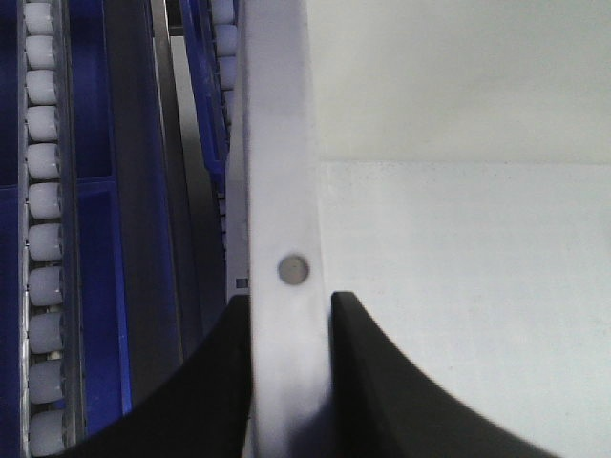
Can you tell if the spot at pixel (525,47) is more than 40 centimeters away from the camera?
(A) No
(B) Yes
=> A
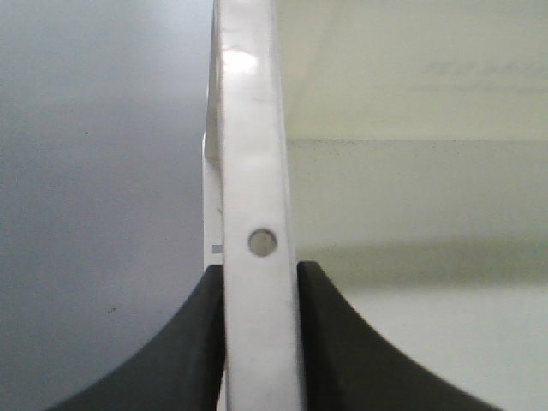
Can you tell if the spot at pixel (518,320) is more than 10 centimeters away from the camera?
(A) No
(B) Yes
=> B
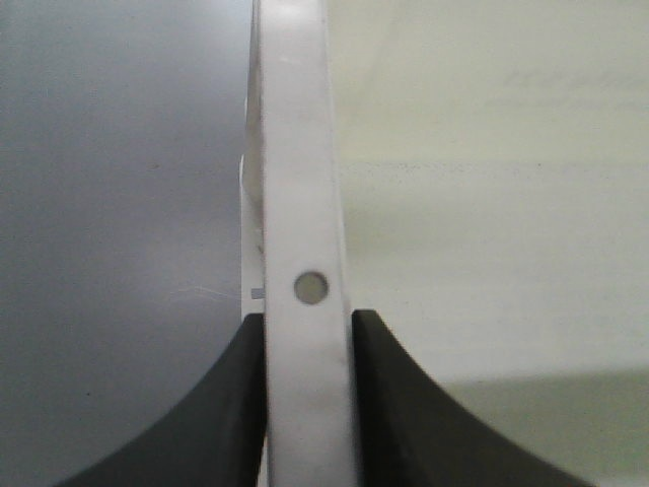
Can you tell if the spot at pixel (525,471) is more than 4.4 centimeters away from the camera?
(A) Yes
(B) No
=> A
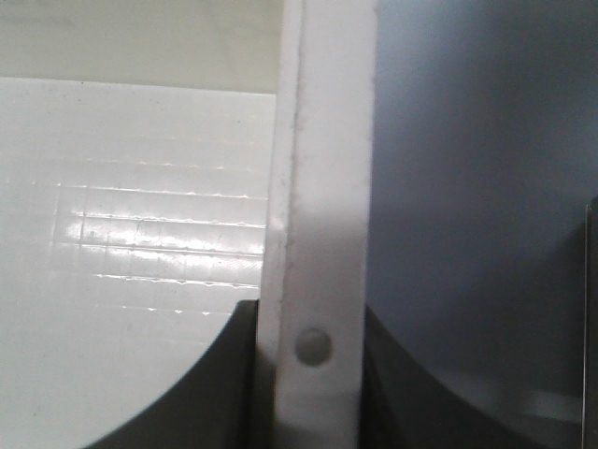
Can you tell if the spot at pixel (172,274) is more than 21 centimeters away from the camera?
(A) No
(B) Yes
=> B
